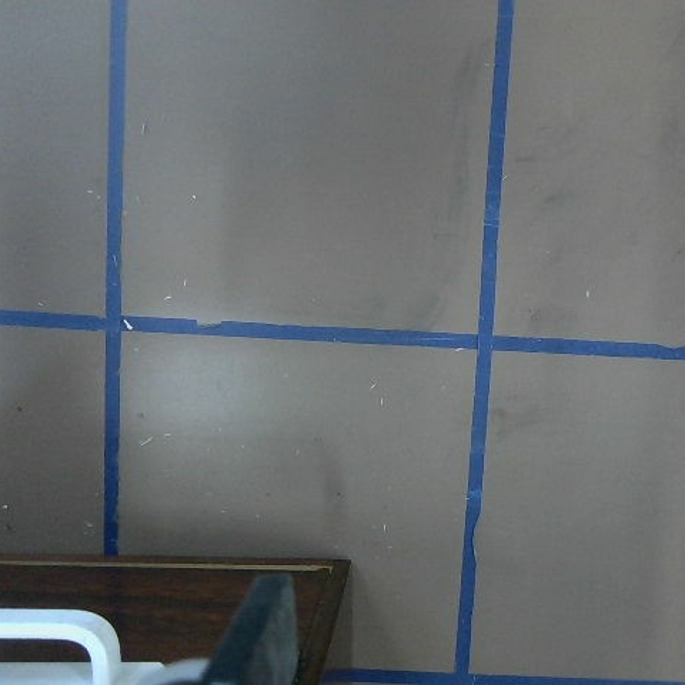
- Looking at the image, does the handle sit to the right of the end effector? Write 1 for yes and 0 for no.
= 0
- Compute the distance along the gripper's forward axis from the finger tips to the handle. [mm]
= 101
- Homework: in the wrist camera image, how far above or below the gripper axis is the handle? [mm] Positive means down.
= 69
